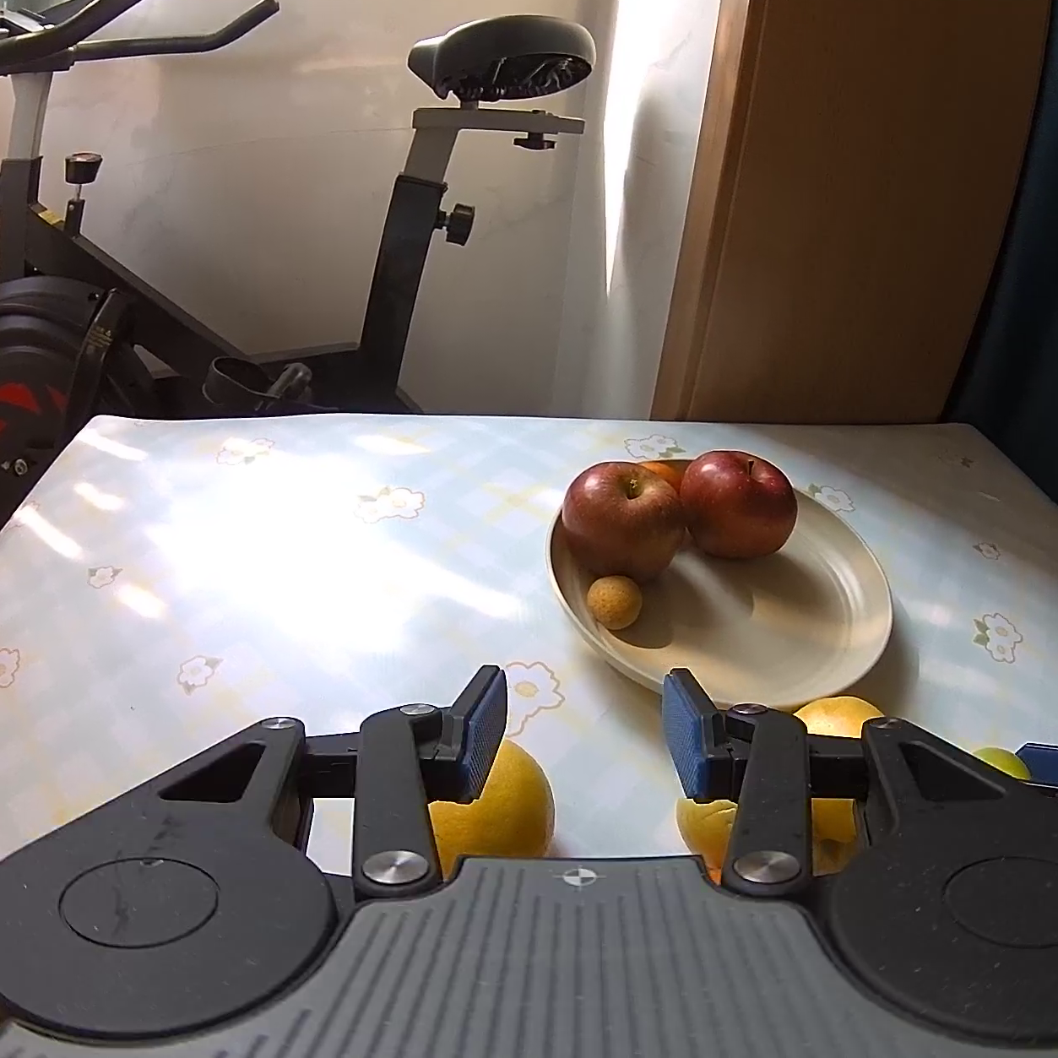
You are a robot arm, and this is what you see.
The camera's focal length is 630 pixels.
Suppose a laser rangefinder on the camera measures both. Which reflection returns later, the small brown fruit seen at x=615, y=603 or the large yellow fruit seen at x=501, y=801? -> the small brown fruit
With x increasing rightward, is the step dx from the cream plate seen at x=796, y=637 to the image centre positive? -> no
